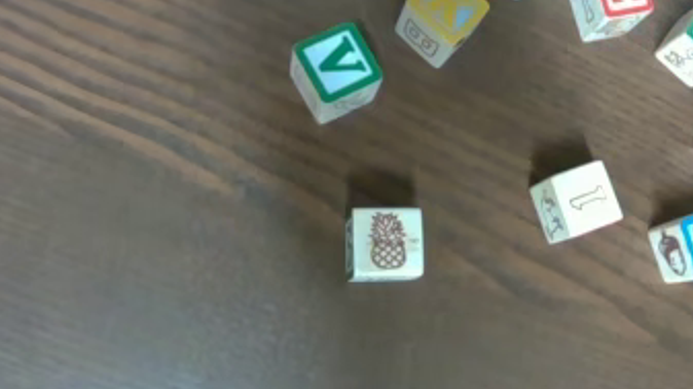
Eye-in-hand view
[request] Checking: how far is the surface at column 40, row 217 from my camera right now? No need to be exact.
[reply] 30 cm
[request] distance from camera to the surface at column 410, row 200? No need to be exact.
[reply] 32 cm
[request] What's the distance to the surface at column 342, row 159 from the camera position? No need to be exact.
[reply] 32 cm
